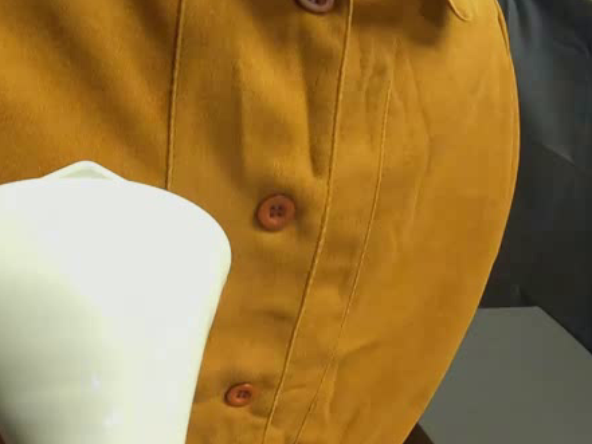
Q: How far is the white garment steamer at (75, 338) from me, looking through this camera? No need to be exact.
A: About 94 mm
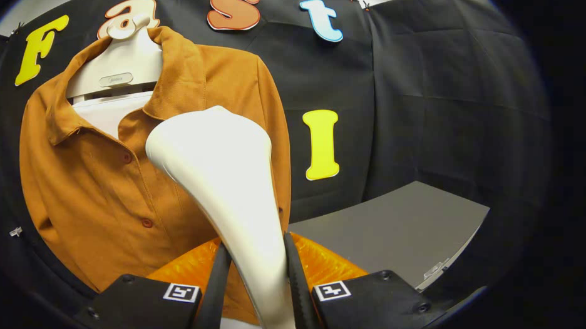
Q: How far is the shirt at (102, 184) from me, looking through this camera? No need to be exact.
A: About 161 mm
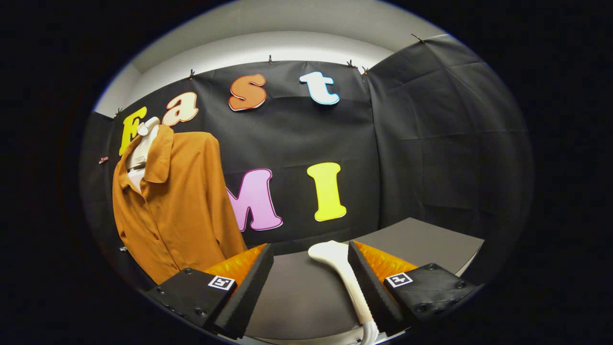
Q: How far is the spot at (357, 109) from me, looking through this camera? No need to be exact.
A: About 858 mm
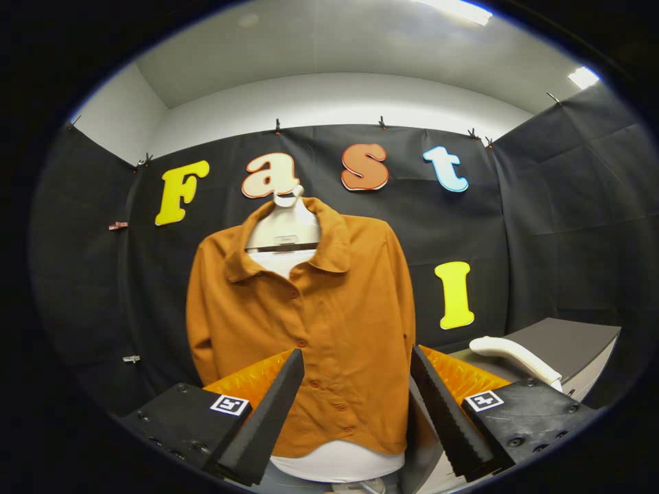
Q: How far is the spot at (519, 322) from me, looking through this camera? No need to be exact.
A: About 765 mm
